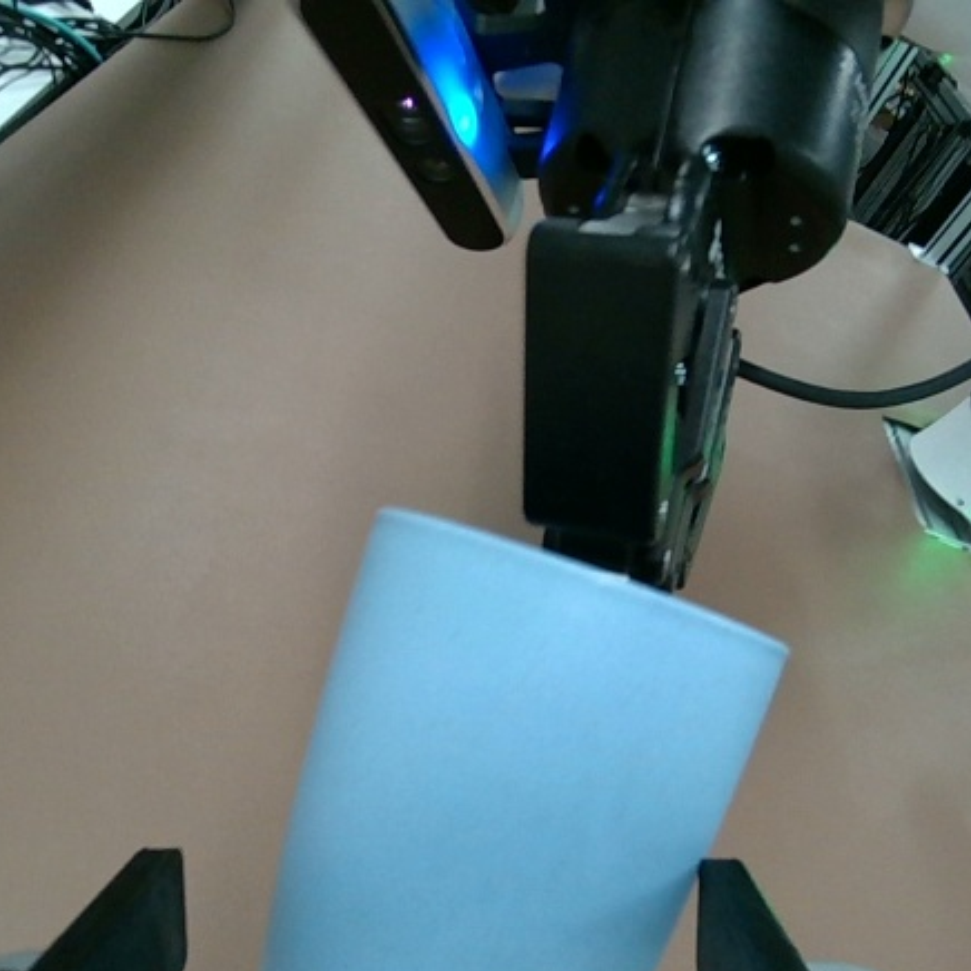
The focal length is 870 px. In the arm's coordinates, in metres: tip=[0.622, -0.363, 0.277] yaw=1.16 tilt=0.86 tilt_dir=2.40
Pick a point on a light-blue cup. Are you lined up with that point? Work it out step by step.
Light-blue cup: at (537, 722)
Where the gripper would land if it went straight down: (442, 870)
Offset right in the image ≈ 0.006 m
Offset up in the image ≈ 0.014 m
Image right, in the arm's axes = (cos(yaw), sin(yaw)) = (cos(1.16), sin(1.16)) = (0.399, 0.917)
Image up, in the arm's axes = (-sin(yaw), cos(yaw)) = (-0.917, 0.399)
Move = offset right × image right + offset up × image up = 0.006 × (0.399, 0.917) + 0.014 × (-0.917, 0.399) = (-0.010, 0.011) m
Goal = tip + move = (0.622, -0.363) + (-0.010, 0.011) = (0.612, -0.352) m
Length of the move = √((-0.010)² + 0.011²) = 0.015 m
Lined up (within 0.02 m)? 0.015 < 0.02, so yes
